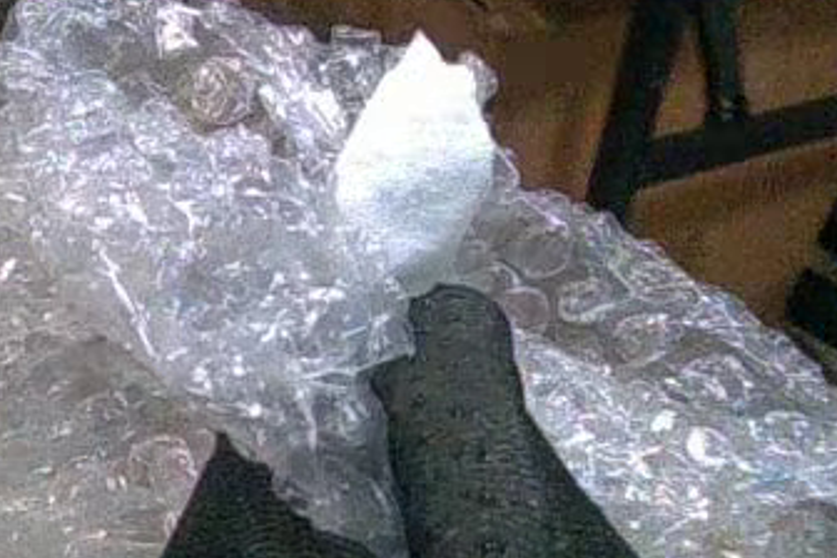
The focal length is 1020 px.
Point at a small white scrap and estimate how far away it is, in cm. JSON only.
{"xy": [412, 170], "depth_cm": 8.6}
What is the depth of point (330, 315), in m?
0.076
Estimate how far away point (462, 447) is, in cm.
6.9
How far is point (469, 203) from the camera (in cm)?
8.8
